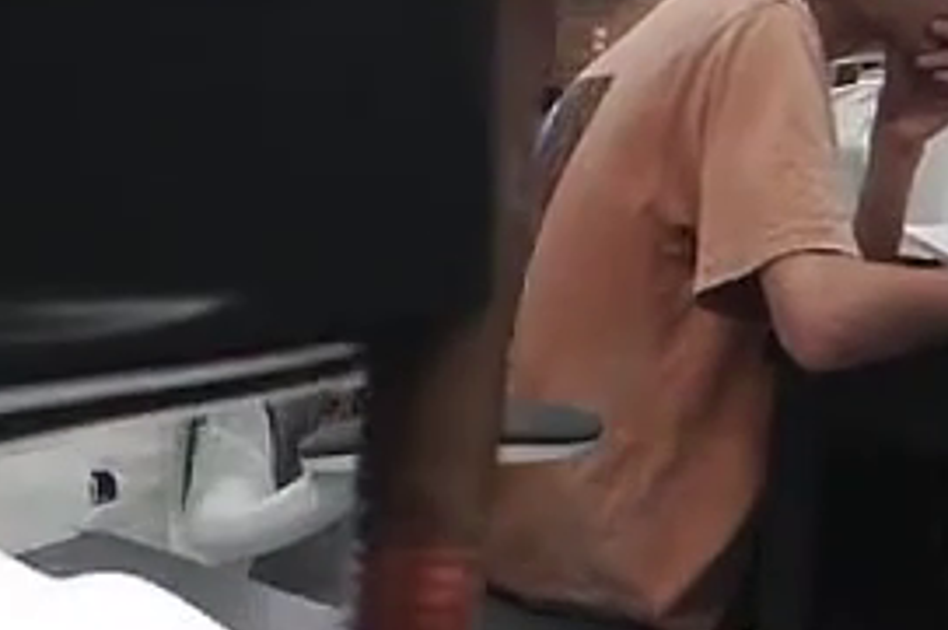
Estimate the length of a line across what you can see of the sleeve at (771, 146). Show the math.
Actual size ≈ 12.2 cm
Endpoints: (687, 160), (832, 136)
Apparent size = √((832 - 687)² + (160 - 136)²) = 147 px
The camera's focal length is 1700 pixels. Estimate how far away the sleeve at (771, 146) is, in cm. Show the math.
Depth = focal length · actual size / apparent size = 1700 · 12.2 / 147 = 141.1 cm
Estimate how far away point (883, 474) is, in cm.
157.0
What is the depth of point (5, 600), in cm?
82.5
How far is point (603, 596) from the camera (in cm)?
164.0
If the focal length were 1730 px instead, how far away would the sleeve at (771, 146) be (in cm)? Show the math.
Depth = focal length · actual size / apparent size = 1730 · 12.2 / 147 = 143.6 cm
